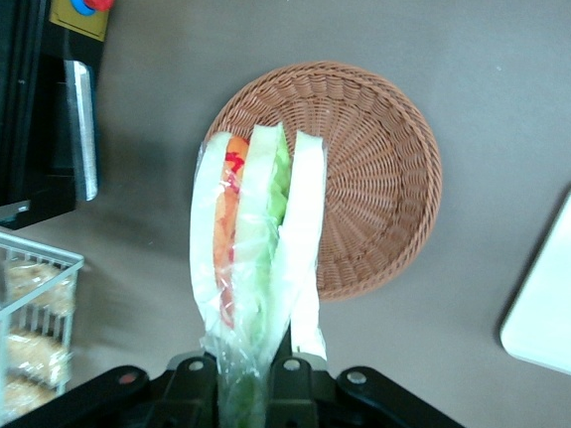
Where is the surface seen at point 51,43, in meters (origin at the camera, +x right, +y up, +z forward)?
(-0.244, 0.178, 0.395)

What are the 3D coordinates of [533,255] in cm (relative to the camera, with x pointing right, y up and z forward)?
(33.2, -5.6, 51.2)

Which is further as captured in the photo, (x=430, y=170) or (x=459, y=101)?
(x=459, y=101)

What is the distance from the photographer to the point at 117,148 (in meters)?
0.537

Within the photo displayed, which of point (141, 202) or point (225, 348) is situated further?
point (141, 202)

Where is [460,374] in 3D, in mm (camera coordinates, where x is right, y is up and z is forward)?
(259, -239, 571)

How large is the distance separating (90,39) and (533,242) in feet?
2.025

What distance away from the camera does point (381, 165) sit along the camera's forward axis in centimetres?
48.8

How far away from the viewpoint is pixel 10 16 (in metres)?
0.362

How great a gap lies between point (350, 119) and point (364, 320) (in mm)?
289

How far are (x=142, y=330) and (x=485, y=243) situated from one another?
52.5 cm

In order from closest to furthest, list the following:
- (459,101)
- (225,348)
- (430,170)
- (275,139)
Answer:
1. (225,348)
2. (275,139)
3. (430,170)
4. (459,101)

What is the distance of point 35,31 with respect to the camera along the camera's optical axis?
0.375 m

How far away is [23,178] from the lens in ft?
1.357

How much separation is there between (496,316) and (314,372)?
0.521m

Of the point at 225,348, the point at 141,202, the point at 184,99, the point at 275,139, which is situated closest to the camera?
the point at 225,348

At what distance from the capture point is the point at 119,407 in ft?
0.331

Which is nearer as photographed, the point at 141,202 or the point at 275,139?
the point at 275,139

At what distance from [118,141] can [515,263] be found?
1.869 ft

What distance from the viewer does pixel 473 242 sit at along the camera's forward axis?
1.697 ft

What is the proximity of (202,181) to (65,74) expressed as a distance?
15.08 inches

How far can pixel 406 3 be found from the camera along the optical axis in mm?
452

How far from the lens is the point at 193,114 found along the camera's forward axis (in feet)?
1.686
